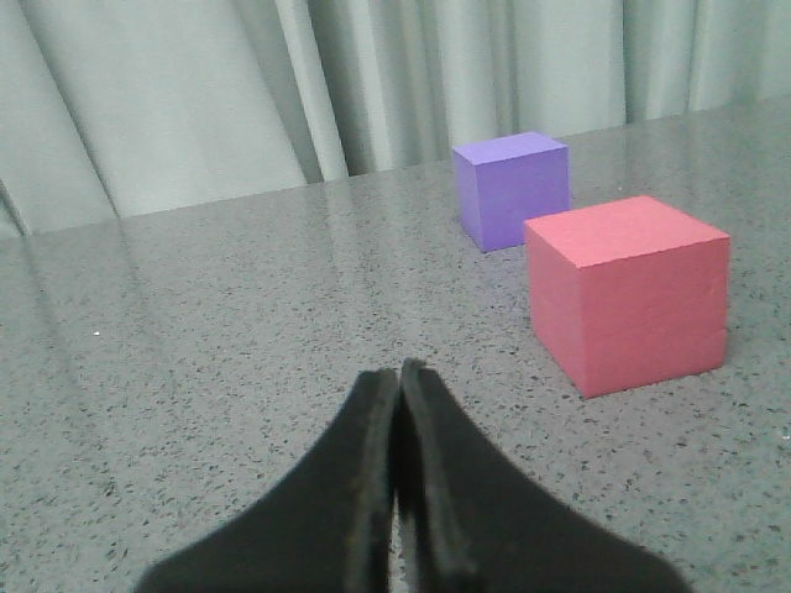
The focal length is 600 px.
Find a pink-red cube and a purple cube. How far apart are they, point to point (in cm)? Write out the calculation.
Pink-red cube: pixel (630, 298), depth: about 22.9 cm
Purple cube: pixel (509, 188), depth: about 38.2 cm
Difference across the image: about 6.4 cm
Depth difference = 38.2 - 22.9 = 15.3 cm
Total distance = sqrt(difference across the image^2 + depth difference^2) = sqrt(6.4^2 + 15.3^2) = 16.6 cm
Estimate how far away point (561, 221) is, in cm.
26.6
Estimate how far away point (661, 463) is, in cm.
20.6
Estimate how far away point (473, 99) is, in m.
0.627
